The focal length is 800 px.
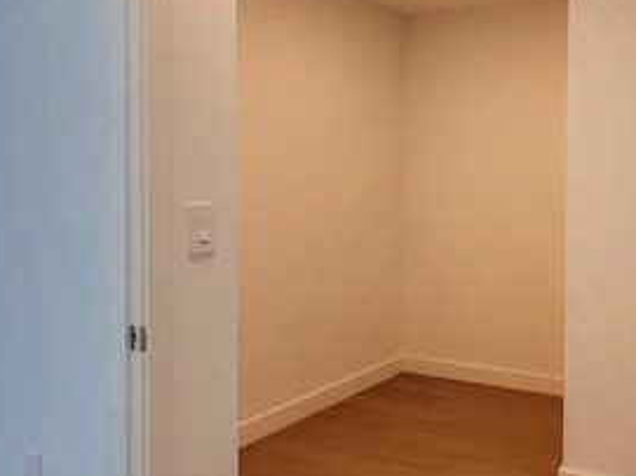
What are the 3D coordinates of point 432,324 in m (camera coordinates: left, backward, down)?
(-0.76, -5.29, 0.58)

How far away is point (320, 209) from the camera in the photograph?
4451 mm

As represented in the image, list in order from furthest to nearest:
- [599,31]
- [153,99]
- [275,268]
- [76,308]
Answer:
1. [275,268]
2. [599,31]
3. [76,308]
4. [153,99]

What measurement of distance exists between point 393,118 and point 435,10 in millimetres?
714

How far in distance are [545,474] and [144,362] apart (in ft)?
7.81

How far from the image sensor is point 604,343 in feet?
10.4

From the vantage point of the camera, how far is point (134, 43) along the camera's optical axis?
1656mm

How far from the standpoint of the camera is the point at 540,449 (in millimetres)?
3843

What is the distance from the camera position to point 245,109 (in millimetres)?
3842

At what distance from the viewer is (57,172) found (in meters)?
2.03

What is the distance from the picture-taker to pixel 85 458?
6.53ft

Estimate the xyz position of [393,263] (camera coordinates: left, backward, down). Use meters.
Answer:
(-0.49, -5.25, 0.17)

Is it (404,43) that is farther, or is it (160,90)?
(404,43)

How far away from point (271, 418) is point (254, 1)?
6.82 ft

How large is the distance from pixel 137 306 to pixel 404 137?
12.6ft

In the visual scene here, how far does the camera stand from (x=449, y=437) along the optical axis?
158 inches

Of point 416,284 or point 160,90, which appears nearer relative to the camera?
point 160,90

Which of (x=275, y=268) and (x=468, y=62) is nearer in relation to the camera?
(x=275, y=268)

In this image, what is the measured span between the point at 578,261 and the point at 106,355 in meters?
2.12

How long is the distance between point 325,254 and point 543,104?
1.63 meters

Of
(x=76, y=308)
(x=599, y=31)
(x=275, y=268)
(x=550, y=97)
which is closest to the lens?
(x=76, y=308)

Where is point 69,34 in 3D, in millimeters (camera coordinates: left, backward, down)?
(623, -2000, -510)

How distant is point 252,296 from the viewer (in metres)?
3.92
